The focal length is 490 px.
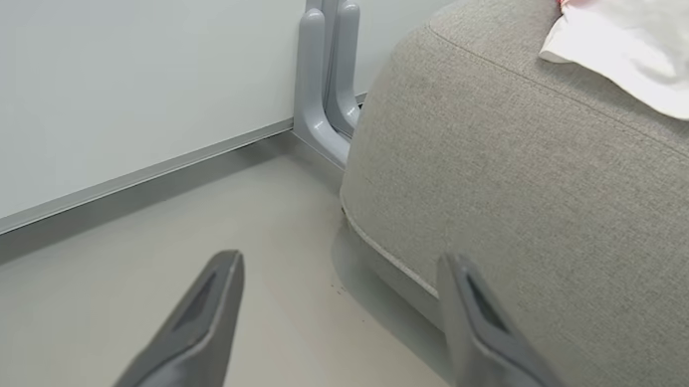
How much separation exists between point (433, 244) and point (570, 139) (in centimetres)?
15.1

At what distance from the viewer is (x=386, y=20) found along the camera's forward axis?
0.825m

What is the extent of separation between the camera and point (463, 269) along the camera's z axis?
108 mm

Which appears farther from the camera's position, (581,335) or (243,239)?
(243,239)

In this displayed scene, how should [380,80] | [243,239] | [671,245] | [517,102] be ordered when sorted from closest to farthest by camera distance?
1. [671,245]
2. [517,102]
3. [380,80]
4. [243,239]

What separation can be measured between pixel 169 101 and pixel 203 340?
0.582 meters

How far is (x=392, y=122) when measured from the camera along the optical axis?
1.539 feet

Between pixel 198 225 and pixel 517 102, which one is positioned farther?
pixel 198 225

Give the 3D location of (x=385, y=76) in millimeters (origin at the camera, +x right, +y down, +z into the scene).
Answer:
(40, -110, 486)

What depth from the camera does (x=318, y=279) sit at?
644 mm

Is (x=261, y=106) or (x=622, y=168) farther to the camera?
(x=261, y=106)

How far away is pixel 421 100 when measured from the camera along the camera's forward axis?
0.444 metres

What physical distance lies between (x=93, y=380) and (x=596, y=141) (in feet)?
1.703

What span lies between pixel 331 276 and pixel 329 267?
16mm

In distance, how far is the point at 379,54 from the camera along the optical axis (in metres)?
0.850

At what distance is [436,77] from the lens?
43.8 cm

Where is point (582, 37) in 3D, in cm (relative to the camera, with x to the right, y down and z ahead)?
(17.6, -11.4, 37.9)

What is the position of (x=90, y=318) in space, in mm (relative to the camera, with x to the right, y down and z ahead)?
(-298, 145, 537)

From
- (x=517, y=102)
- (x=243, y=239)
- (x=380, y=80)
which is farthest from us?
(x=243, y=239)

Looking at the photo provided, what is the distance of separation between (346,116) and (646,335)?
1.809 feet

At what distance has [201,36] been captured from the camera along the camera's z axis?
608 mm

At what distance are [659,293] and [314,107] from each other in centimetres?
54.6

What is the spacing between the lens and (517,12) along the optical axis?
451 millimetres
